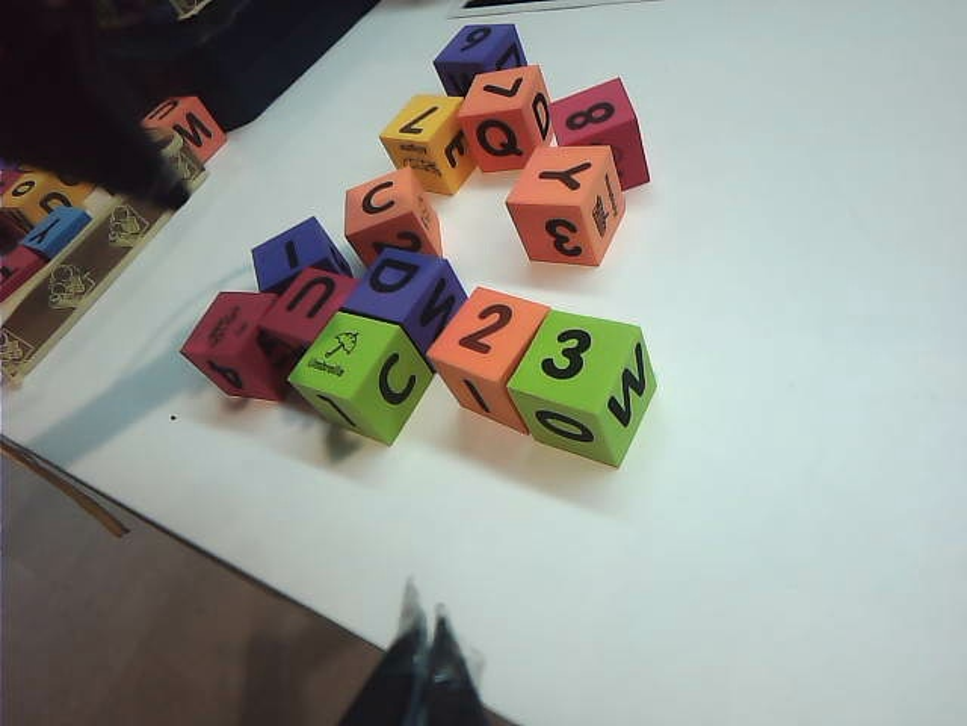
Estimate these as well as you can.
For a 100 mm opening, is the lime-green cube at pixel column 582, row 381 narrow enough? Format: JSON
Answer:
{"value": true}
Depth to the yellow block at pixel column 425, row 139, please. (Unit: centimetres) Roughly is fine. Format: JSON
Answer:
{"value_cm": 49}
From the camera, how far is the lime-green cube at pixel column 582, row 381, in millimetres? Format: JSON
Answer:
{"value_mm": 314}
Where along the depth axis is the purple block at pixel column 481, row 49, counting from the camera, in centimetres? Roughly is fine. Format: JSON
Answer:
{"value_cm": 54}
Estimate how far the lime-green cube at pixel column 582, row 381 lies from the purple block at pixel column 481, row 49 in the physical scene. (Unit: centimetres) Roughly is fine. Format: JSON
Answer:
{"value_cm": 34}
